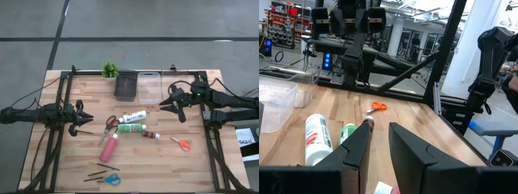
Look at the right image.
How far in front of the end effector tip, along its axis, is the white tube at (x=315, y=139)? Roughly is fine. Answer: Around 17 centimetres to go.
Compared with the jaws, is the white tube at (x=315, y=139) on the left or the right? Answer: Left, no doubt.
